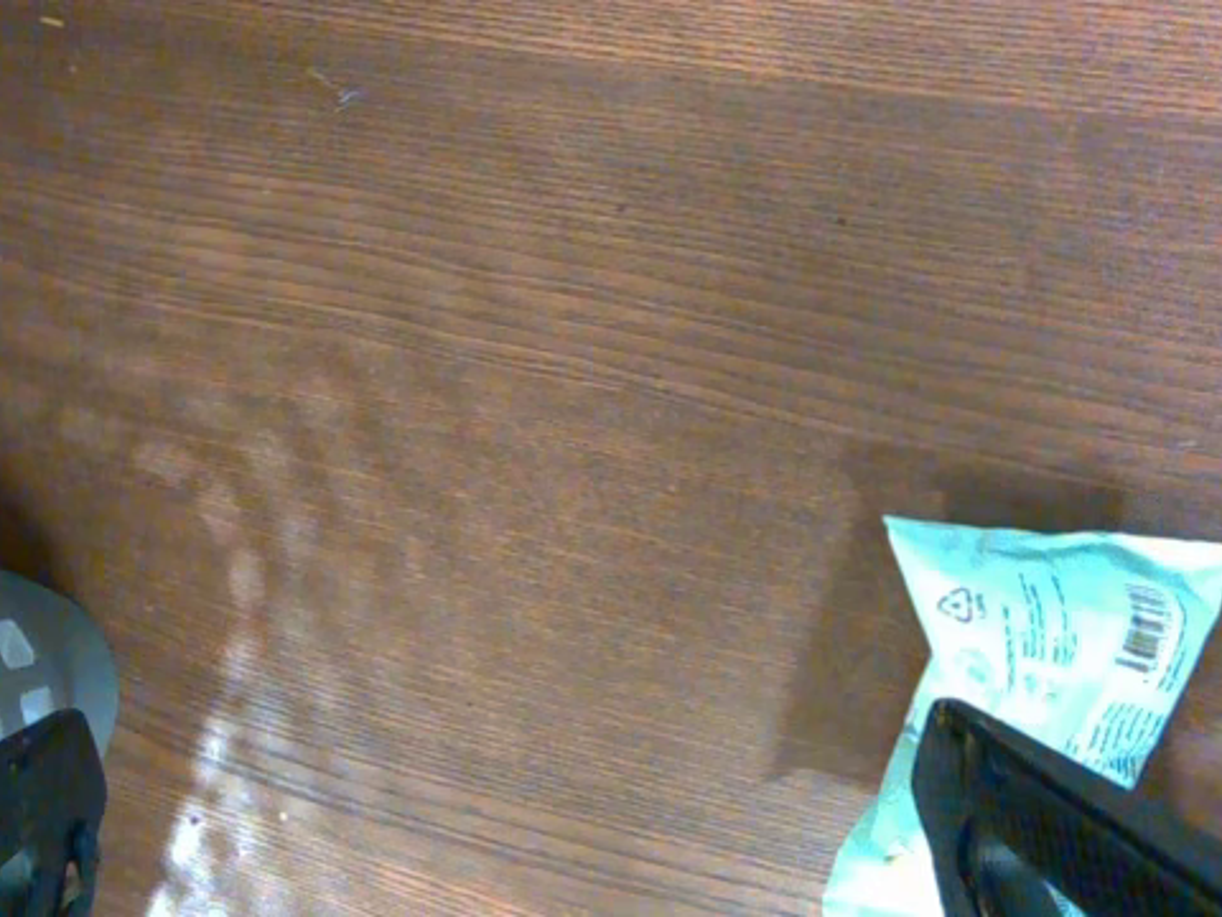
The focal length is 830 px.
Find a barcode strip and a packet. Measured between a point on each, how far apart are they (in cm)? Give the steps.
Barcode strip: pixel (1149, 602), depth ≈ 20.9 cm
Packet: pixel (1067, 620), depth ≈ 20.7 cm
Difference across the image ≈ 2.3 cm
Depth difference = 20.9 - 20.7 = 0.2 cm
Straight-line distance = sqrt(difference across the image^2 + depth difference^2) = sqrt(2.3^2 + 0.2^2) = 2.3 cm
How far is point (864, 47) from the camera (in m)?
0.251
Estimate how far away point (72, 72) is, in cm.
31.2
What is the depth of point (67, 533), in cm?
31.5
